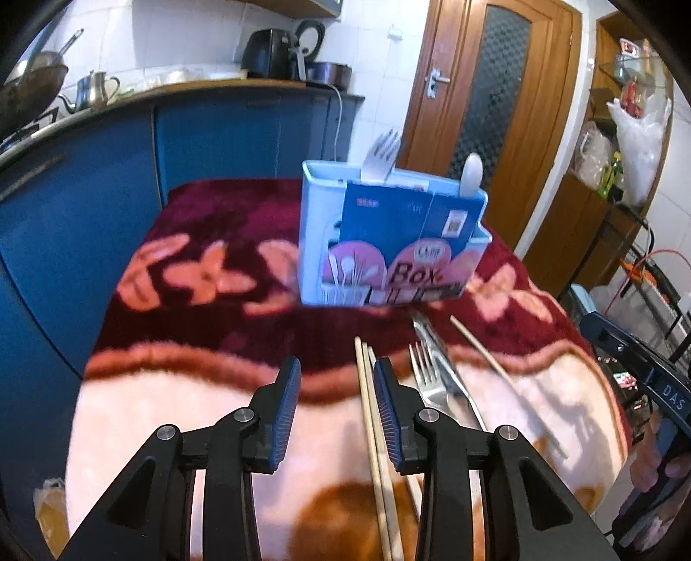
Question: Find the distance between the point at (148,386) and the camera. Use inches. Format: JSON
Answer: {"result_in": 6.0}

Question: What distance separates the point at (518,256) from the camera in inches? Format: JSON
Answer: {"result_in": 53.3}

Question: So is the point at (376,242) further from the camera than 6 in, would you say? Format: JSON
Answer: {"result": true}

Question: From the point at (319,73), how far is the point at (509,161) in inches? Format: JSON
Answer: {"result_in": 43.3}

